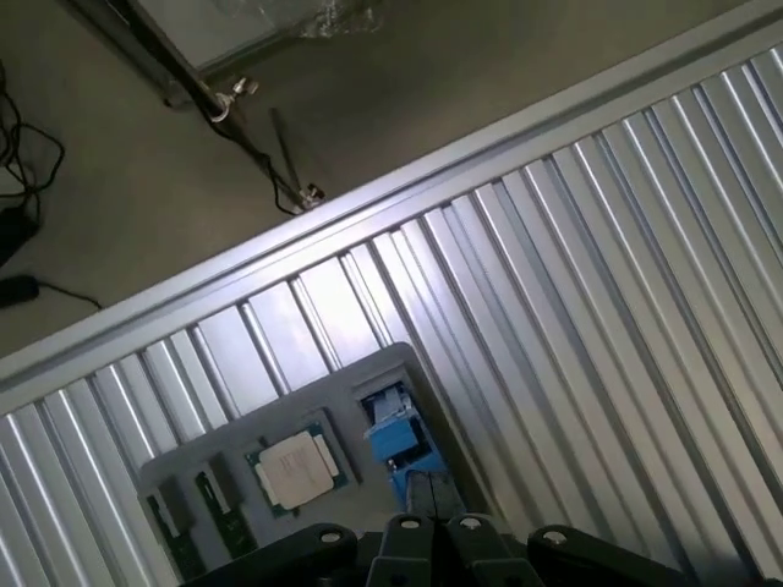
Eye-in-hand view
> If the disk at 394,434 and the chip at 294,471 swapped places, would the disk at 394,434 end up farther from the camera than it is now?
Yes
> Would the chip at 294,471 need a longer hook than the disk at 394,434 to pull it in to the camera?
Yes
